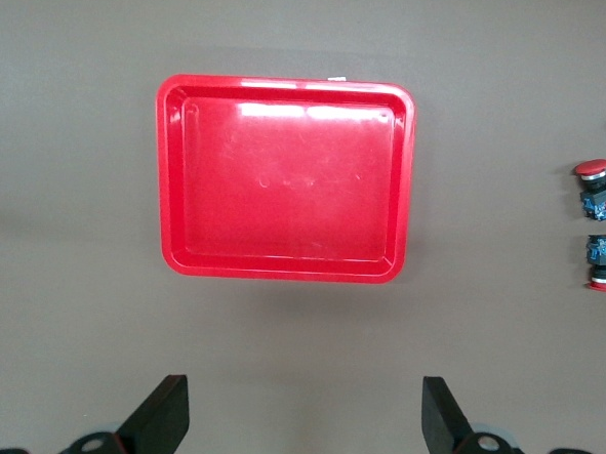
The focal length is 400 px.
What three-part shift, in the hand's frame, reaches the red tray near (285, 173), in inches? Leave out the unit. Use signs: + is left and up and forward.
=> 2.1, 4.4, 15.5
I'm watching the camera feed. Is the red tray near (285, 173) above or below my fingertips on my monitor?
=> above
